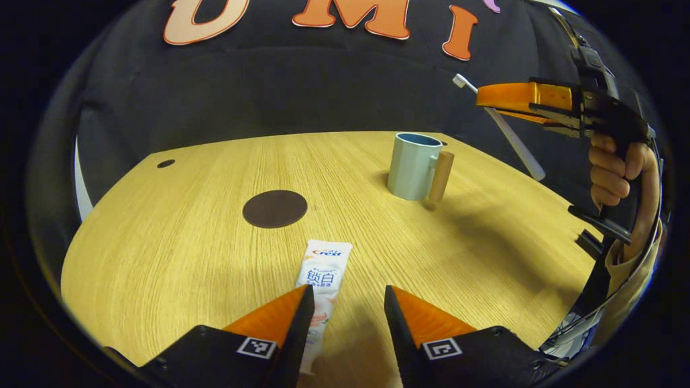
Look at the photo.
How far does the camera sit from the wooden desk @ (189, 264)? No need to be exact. About 0.19 m
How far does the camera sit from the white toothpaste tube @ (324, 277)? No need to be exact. About 0.21 m
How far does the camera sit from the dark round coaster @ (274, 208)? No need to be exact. About 0.31 m
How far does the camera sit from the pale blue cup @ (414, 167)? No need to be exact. About 0.33 m
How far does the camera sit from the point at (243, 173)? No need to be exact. About 0.41 m
